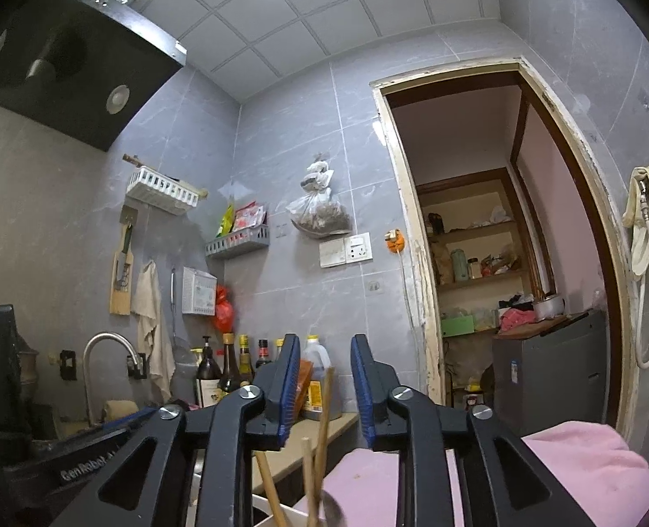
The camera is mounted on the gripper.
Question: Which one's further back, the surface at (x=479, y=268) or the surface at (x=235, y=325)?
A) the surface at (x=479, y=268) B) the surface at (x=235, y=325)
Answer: A

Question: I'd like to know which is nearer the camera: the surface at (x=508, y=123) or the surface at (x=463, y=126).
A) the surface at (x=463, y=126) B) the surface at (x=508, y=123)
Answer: B

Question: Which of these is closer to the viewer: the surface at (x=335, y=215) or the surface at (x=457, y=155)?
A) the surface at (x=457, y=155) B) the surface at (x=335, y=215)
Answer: B

